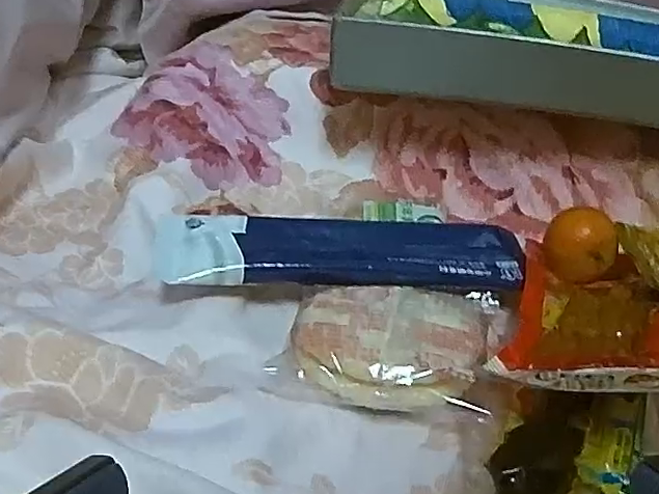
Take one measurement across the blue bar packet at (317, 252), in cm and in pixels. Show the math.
Physical span ≈ 16.1 cm
Opposite edges: (156, 249), (523, 256)
Apparent span = sqrt((523 - 156)^2 + (256 - 249)^2) = 367 px
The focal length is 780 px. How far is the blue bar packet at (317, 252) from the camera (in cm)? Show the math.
Depth = focal length * physical span / apparent span = 780 * 16.1 / 367 = 34.2 cm
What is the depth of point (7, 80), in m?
0.37
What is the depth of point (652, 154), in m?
0.40
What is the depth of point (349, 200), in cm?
40.9
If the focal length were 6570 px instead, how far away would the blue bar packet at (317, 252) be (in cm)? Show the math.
Depth = focal length * physical span / apparent span = 6570 * 16.1 / 367 = 288.2 cm
